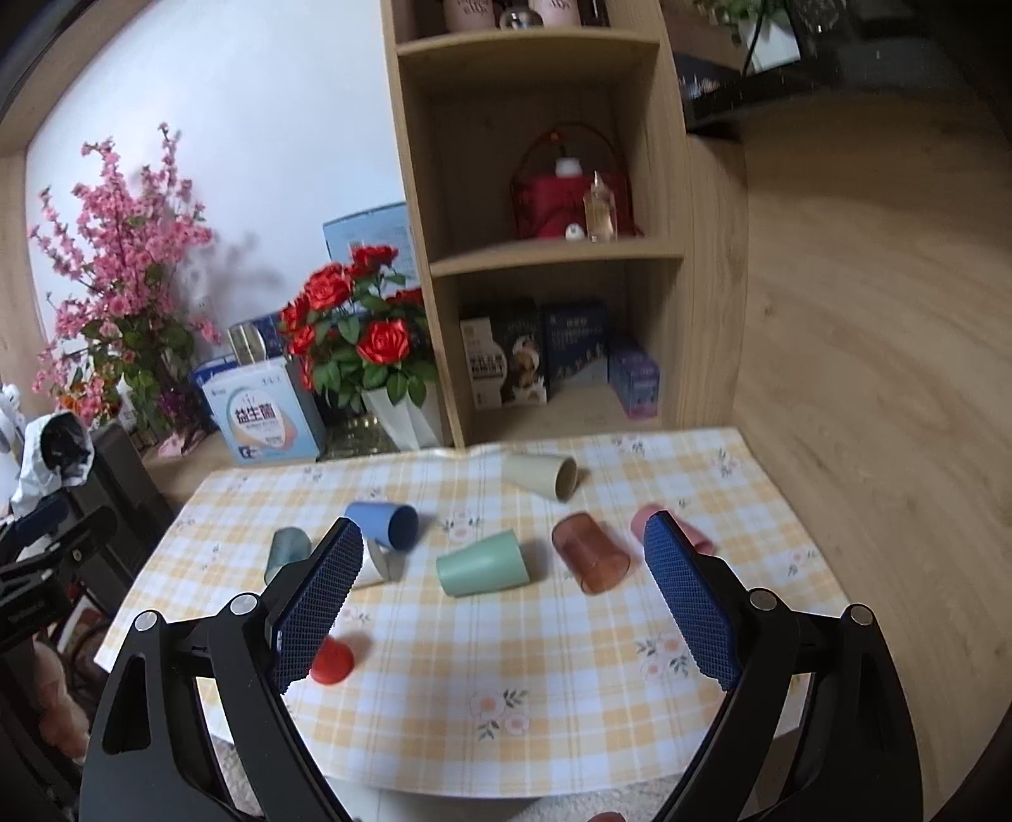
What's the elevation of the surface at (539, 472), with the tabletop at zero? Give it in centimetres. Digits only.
5
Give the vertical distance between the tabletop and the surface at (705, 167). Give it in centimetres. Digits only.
49
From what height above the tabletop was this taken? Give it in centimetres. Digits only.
42
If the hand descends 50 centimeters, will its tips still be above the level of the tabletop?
no
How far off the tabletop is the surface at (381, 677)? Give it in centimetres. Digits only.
0
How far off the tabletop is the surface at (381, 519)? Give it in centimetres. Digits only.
6
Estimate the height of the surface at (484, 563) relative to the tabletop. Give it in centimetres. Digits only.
6
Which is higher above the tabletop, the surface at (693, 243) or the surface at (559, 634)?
surface at (693, 243)
